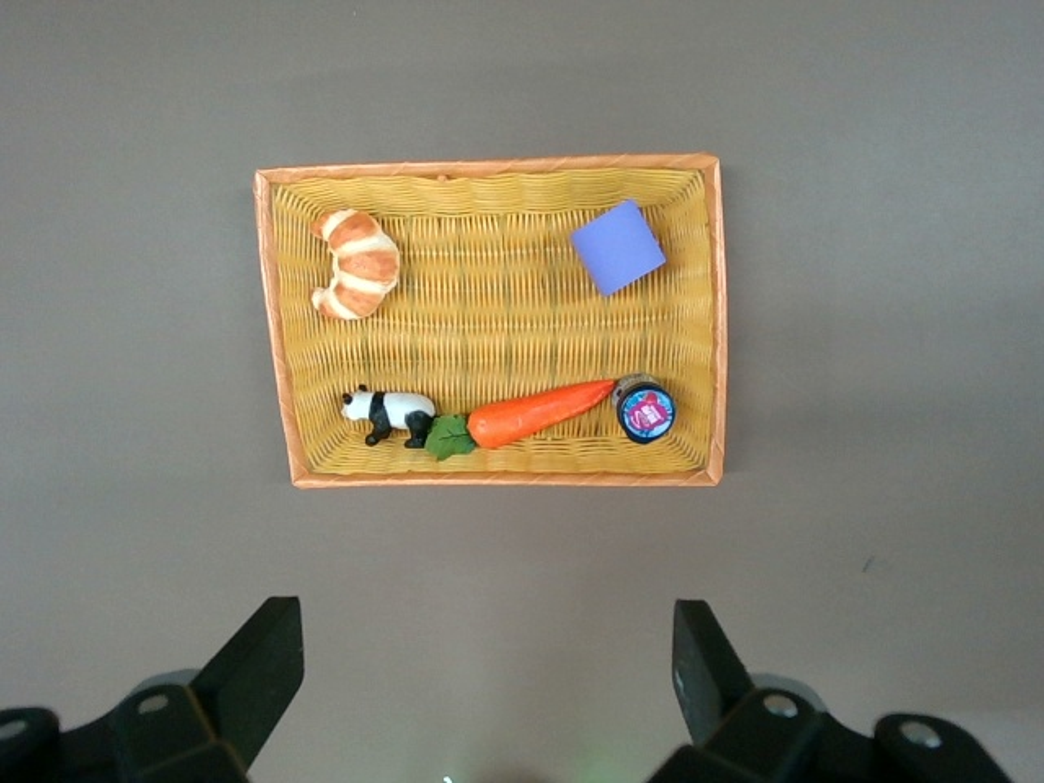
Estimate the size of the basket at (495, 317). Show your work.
True size ≈ 40.0 cm
Opposite edges: (270, 330), (725, 318)
Apparent size = sqrt((725 - 270)^2 + (330 - 318)^2) = 455 px
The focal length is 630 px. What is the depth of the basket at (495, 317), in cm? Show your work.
Distance = focal length * true size / apparent size = 630 * 40.0 / 455 = 55.4 cm
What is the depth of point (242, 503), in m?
0.658
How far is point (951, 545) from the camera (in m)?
0.628
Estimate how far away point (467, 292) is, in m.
0.601
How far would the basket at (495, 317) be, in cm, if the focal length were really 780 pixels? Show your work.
Distance = focal length * true size / apparent size = 780 * 40.0 / 455 = 68.6 cm
